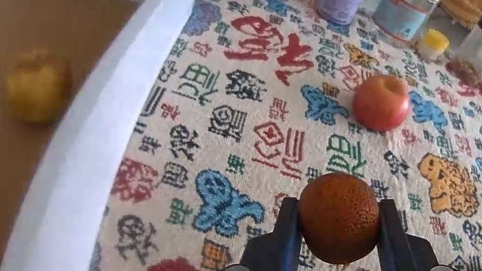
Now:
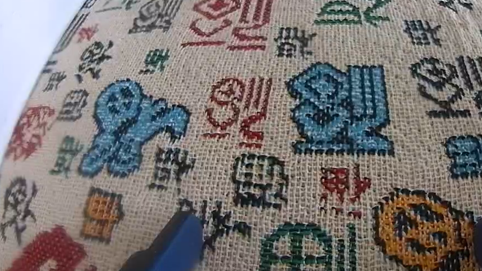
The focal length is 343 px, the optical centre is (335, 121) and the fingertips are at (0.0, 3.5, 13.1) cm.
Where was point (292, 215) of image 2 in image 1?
out of view
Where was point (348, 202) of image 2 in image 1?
[340, 270]
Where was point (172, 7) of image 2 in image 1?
[238, 121]
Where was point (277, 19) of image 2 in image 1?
[306, 159]
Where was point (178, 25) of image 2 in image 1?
[246, 141]
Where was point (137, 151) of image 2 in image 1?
[234, 224]
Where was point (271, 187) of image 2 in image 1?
[308, 258]
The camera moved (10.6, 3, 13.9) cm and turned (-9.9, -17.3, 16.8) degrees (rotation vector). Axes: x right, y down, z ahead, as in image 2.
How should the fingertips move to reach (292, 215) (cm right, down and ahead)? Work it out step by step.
In image 1: out of view, so can't triangulate
Depth ≈ 11.6 cm
Right of the camera = (x - centre x) · depth / focal length = (292 - 335) · 11.6 / 343 = -1.5 cm
Down from the camera = (y - centre y) · depth / focal length = (215 - 121) · 11.6 / 343 = 3.2 cm
From the fingertips = (right, down, depth) - fingertips = (-1.5, 3.2, 11.6) - (0.0, 3.5, 13.1) = (-1.5, -0.3, -1.5) cm
Between the fingers? yes
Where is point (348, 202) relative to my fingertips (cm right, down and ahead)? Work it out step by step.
In image 1: (340, 270)
Lens distortion: large, but it mostly cancels out here
With the camera's turn undone = (340, 270) rotated by (9.9, 17.3, -16.8) degrees = (479, 189)
Shift in x = 479 - 348 = 131 px
Pixels from centre = 479 - 335 = 144 px
Depth = (focal length · move right - pixels from centre · move ahead) / shift = (343 · 10.6 - 144 · 13.9) / 131 = (3635.8 - 2001.6) / 131 = 1634.2 / 131 = 12.5 cm
Right of the camera = (x - centre x) · depth / focal length = (348 - 335) · 12.5 / 343 = 0.5 cm
Down from the camera = (y - centre y) · depth / focal length = (202 - 121) · 12.5 / 343 = 3.0 cm
From the fingertips = (right, down, depth) - fingertips = (0.5, 3.0, 12.5) - (0.0, 3.5, 13.1) = (0.5, -0.5, -0.6) cm
Between the fingers? yes
